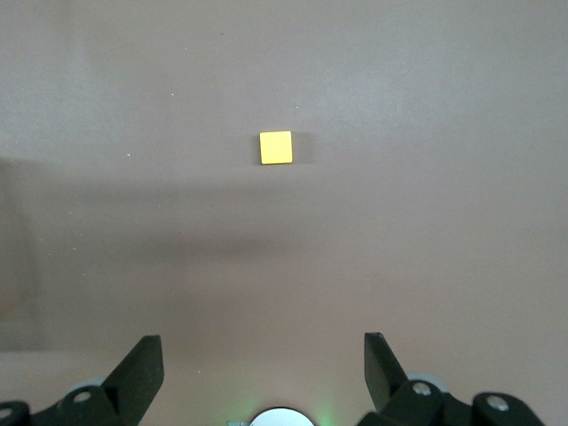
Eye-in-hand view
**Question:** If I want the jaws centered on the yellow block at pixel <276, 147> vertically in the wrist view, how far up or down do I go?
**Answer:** Up: 0.122 metres.

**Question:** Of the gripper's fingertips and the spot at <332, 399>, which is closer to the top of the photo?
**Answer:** The gripper's fingertips.

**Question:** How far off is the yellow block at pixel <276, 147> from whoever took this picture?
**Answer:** 0.564 metres.

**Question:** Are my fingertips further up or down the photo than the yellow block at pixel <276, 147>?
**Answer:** Down.

